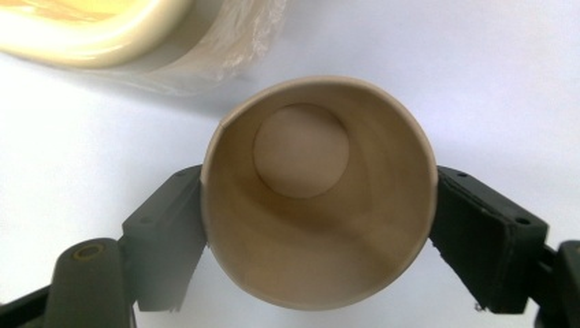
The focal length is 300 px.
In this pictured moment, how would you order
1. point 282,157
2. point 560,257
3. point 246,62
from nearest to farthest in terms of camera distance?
point 560,257 → point 282,157 → point 246,62

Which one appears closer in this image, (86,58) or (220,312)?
(86,58)

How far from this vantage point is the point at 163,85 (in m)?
0.20

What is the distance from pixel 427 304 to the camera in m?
0.24

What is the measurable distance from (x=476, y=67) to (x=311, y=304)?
7.51 inches

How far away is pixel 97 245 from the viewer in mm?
65

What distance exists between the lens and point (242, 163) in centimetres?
15.4

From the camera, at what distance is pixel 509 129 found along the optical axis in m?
0.21

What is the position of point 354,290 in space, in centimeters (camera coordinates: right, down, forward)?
(2.1, 4.0, 9.4)

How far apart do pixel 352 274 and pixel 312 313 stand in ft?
0.55

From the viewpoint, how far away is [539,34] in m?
0.19

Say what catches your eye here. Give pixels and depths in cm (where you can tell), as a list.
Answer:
- cup (318, 198): 17.6 cm
- crinkled clear plastic film (226, 41)

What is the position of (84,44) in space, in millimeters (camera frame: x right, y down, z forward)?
(-43, -25, 62)

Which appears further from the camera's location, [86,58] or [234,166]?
[234,166]

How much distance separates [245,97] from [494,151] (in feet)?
0.59

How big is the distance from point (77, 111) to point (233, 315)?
0.20 meters

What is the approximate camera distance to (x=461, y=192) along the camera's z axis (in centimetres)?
8.1

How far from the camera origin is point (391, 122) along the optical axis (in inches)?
3.56
